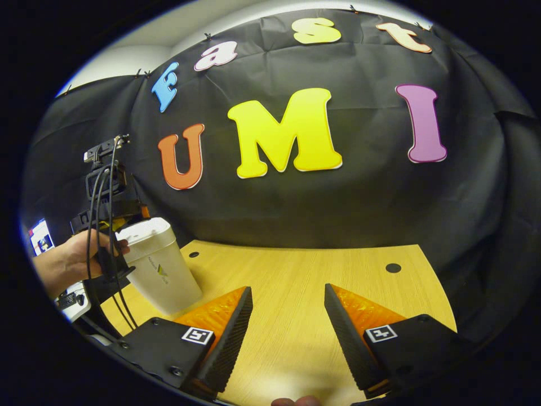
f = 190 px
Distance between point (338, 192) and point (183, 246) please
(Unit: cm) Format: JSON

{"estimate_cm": 83.9}

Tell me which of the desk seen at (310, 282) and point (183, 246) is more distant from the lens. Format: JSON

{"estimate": "point (183, 246)"}

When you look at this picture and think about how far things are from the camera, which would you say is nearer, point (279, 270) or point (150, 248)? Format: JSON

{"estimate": "point (150, 248)"}

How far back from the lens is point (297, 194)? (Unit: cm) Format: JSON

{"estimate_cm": 58.3}

